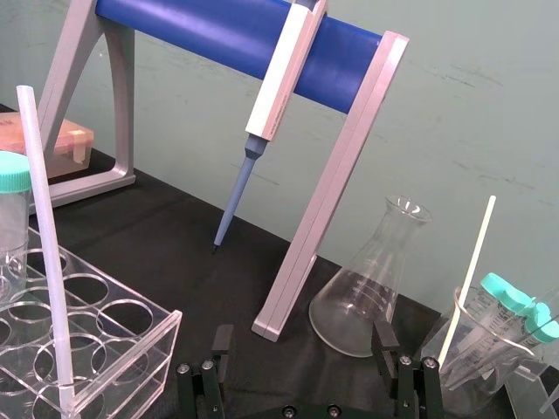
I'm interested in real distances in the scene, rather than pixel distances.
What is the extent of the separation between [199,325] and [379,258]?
17.1 centimetres

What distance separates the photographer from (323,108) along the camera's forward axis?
2.197ft

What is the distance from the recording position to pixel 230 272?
0.39 m

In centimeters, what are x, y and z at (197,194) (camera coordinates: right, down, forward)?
(-20.8, -5.1, 84.1)

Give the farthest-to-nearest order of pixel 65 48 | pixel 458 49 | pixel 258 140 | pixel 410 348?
pixel 458 49, pixel 410 348, pixel 65 48, pixel 258 140

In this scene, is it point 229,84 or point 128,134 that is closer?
point 128,134

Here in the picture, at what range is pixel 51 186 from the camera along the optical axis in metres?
0.39

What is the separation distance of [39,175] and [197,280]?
212 mm

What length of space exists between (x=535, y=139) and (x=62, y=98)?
0.68 meters

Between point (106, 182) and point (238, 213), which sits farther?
point (238, 213)

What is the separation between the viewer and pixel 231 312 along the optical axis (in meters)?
0.33

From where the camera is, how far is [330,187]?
0.29m

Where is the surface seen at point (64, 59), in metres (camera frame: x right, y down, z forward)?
(-0.208, -0.148, 0.324)

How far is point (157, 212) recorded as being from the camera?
44.6 cm

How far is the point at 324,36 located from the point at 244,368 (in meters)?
0.28

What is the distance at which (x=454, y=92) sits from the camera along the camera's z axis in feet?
1.93

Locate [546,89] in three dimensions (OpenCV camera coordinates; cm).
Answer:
(42.2, -20.2, 54.6)

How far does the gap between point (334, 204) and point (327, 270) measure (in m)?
0.18

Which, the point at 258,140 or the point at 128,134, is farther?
the point at 128,134

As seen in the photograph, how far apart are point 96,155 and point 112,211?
16.7 centimetres

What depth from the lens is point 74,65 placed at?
326mm

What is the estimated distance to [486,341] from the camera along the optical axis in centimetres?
26.4

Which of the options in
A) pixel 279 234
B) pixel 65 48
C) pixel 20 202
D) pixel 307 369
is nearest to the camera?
pixel 20 202
